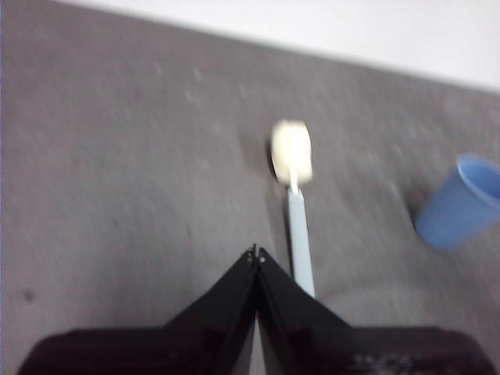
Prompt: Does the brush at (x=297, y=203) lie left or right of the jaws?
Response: right

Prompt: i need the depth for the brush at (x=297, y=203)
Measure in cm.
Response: approximately 42.1 cm

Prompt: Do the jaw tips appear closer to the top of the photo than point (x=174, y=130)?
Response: no

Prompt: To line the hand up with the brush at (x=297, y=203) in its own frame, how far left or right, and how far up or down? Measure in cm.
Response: 4.9 cm to the right, then 9.3 cm down

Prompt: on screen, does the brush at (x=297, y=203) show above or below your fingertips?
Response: above

